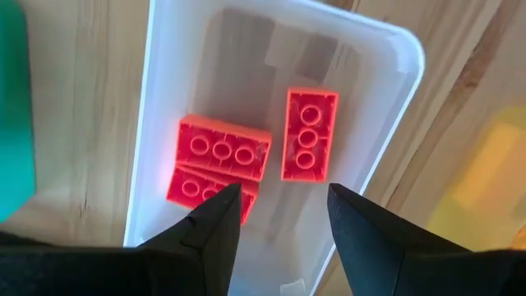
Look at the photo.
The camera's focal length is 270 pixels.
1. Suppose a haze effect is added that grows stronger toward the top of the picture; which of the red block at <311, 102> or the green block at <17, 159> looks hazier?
The red block
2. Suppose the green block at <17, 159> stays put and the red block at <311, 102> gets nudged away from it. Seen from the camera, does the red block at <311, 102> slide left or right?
Right
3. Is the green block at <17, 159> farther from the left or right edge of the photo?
Right
